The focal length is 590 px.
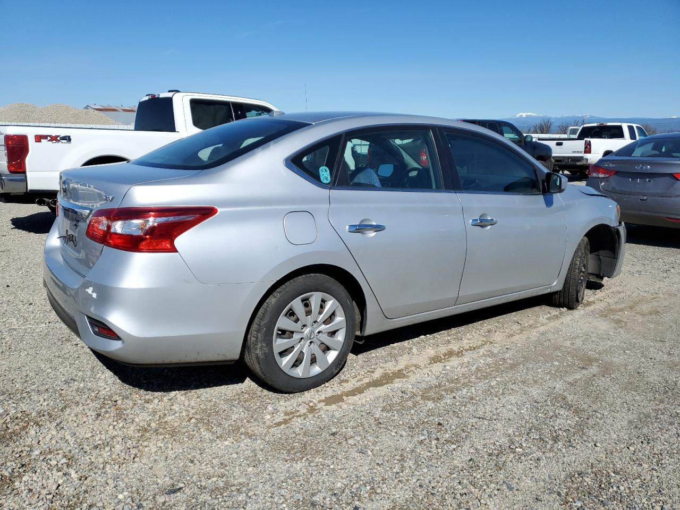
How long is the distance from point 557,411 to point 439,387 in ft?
2.25

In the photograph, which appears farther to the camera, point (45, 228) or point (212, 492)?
point (45, 228)

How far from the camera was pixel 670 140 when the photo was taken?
28.8 feet

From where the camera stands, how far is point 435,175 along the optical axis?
3977 millimetres

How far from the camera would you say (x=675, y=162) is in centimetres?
769

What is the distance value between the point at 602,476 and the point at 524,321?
227cm

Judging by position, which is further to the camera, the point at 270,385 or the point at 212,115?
the point at 212,115

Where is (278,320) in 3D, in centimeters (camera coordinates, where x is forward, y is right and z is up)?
(321, -33, -36)

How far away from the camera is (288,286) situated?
3.19 m

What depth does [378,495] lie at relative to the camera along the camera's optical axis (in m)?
2.55

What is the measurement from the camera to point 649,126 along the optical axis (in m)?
43.0

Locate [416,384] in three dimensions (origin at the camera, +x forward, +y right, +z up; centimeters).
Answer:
(365, 47, -81)

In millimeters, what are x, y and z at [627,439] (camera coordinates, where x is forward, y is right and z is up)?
(3074, 1501, -962)

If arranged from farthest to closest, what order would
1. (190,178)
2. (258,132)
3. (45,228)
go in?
1. (45,228)
2. (258,132)
3. (190,178)

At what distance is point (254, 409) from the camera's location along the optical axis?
10.8 ft

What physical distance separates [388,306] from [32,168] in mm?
5683

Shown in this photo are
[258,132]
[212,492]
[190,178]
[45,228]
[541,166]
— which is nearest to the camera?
[212,492]

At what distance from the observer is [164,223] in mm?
2846

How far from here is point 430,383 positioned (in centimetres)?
367

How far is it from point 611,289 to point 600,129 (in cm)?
1567

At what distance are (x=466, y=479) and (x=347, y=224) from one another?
1.49 m

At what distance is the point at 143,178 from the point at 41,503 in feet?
5.19
